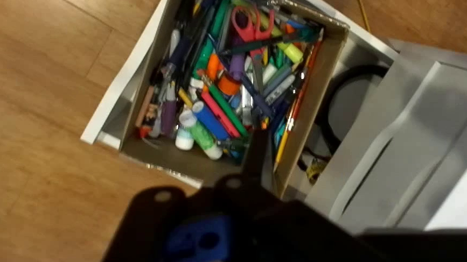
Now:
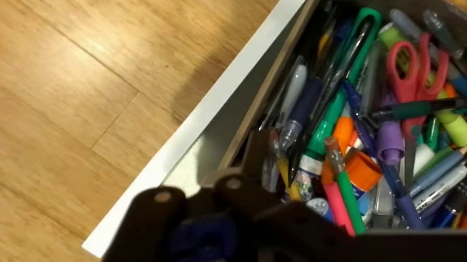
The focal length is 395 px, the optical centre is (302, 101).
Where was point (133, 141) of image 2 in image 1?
[115, 68]
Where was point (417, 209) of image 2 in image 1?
[268, 102]
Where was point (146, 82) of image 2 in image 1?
[117, 20]
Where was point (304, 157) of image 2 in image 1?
[192, 78]
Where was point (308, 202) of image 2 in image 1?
[195, 103]
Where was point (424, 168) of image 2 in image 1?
[271, 78]
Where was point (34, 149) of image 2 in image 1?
[43, 80]
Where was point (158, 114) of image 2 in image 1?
[132, 45]
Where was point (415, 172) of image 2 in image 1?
[265, 81]
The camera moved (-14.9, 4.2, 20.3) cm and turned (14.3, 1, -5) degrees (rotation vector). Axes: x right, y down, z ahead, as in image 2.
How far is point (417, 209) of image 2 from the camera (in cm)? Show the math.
Same point in image 1: (268, 102)
Lens distortion: small
With the camera's turn undone = (268, 102) rotated by (-14.3, -1, 5) degrees = (255, 199)
Shift in x = 255 - 417 = -162 px
Pixels from centre = 255 - 302 = -47 px
Depth = (focal length * move right - pixels from centre * move ahead) / shift = (395 * (-14.9) - (-47) * 20.3) / (-162) = (-5885.5 - (-954.1)) / (-162) = -4931.4 / (-162) = 30.4 cm
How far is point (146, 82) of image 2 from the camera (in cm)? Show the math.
Same point in image 1: (117, 20)
Lens distortion: small
With the camera's turn undone = (117, 20) rotated by (-14.3, -1, 5) degrees = (117, 104)
Shift in x = 117 - 146 = -29 px
Pixels from centre = 117 - 302 = -185 px
Depth = (focal length * move right - pixels from centre * move ahead) / shift = (395 * (-14.9) - (-185) * 20.3) / (-29) = (-5885.5 - (-3755.5)) / (-29) = -2130 / (-29) = 73.4 cm
